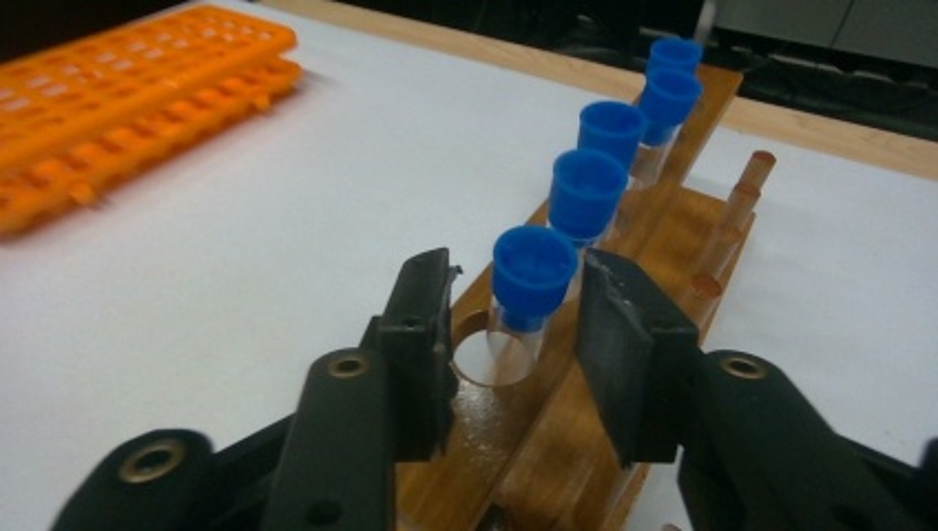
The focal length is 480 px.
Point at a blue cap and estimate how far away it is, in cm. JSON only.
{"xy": [591, 178], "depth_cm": 9.9}
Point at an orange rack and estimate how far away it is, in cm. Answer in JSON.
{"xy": [111, 100], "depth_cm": 29.8}
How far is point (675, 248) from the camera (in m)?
0.25
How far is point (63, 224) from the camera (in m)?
0.29
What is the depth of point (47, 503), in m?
0.18
